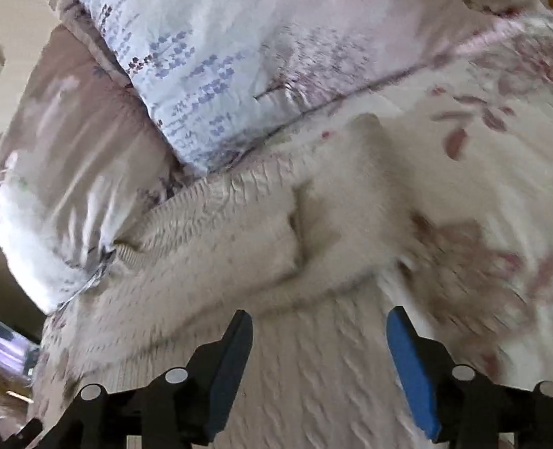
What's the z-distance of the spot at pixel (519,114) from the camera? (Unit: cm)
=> approximately 17.3 centimetres
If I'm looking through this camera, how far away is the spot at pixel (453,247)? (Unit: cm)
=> approximately 15.3 centimetres
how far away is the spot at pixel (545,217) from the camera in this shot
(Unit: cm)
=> approximately 12.3 centimetres
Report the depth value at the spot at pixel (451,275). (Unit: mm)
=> approximately 144 millimetres
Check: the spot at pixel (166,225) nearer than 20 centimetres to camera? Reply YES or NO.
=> NO
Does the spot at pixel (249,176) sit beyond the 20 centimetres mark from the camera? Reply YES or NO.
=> YES
